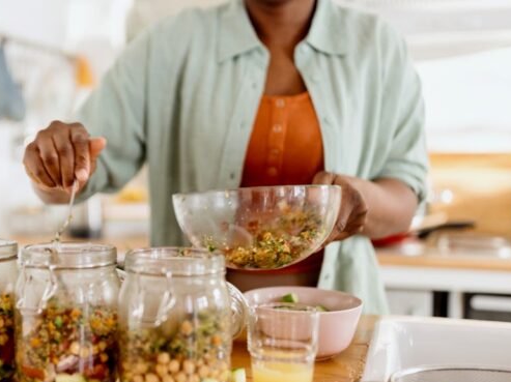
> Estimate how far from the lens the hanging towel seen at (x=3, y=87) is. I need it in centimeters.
266.3 centimeters
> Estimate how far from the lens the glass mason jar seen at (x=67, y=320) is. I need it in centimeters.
110.4 centimeters
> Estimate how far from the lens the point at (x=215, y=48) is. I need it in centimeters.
170.8 centimeters
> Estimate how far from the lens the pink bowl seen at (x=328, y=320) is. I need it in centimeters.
122.6 centimeters
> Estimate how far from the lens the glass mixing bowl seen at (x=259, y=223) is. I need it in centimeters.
126.6 centimeters
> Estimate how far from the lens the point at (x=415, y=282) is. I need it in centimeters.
245.4 centimeters
